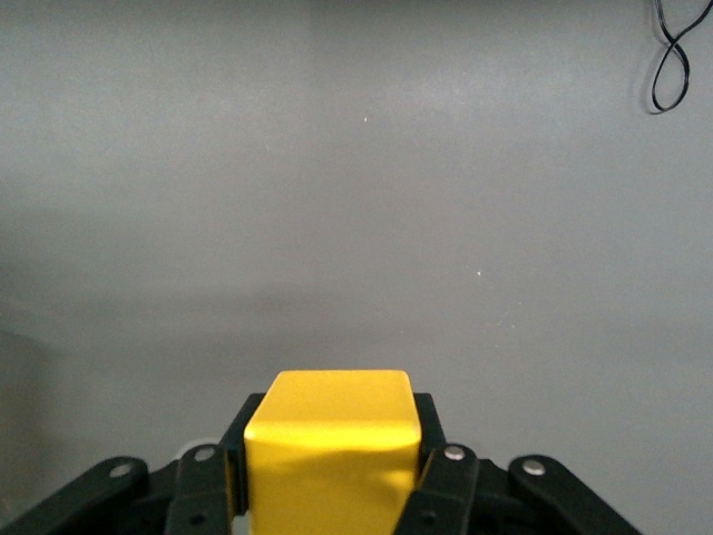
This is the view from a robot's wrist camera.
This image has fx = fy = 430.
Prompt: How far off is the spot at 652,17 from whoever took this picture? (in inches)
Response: 18.6

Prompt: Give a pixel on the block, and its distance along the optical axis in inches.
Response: 332,450, 4.5 inches

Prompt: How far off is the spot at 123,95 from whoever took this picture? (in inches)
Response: 20.0

